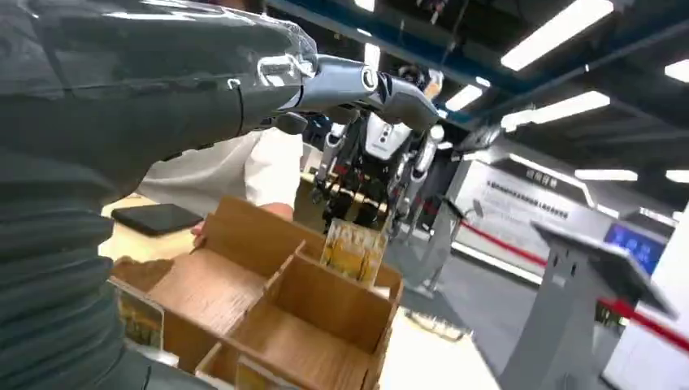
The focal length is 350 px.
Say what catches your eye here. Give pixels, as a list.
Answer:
- box [269,309]

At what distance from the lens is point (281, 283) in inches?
11.93

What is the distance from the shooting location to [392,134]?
2.086 meters

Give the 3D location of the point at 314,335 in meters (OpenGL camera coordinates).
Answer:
(-0.025, -0.118, -0.300)

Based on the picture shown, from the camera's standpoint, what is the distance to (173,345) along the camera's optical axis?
216 mm

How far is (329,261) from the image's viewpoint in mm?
325

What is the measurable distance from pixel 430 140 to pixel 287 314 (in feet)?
6.432

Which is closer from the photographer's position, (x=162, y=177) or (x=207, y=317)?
(x=207, y=317)

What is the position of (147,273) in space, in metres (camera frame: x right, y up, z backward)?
(-0.155, -0.060, -0.277)

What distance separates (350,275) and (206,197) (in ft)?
2.261

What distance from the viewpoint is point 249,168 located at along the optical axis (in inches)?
32.34

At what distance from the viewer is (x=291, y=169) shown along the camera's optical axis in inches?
33.10

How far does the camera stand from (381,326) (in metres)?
0.299

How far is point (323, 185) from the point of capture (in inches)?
92.80

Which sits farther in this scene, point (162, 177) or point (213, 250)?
point (162, 177)

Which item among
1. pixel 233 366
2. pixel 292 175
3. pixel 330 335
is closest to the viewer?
pixel 233 366

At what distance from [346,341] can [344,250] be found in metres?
0.079

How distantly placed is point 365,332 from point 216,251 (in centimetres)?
16.4
